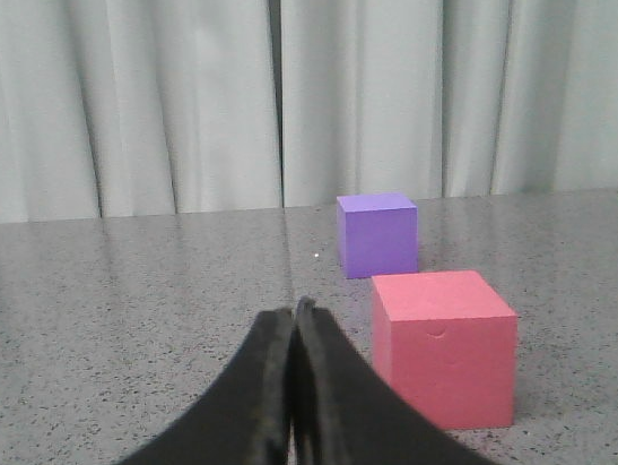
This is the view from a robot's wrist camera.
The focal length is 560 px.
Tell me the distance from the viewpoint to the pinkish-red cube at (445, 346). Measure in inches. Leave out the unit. 10.6
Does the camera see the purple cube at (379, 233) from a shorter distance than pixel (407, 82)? Yes.
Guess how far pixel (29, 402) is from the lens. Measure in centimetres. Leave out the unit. 32.1
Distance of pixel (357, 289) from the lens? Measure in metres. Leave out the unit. 0.456
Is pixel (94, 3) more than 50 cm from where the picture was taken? Yes.
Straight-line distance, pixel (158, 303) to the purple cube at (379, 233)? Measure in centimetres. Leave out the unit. 19.0
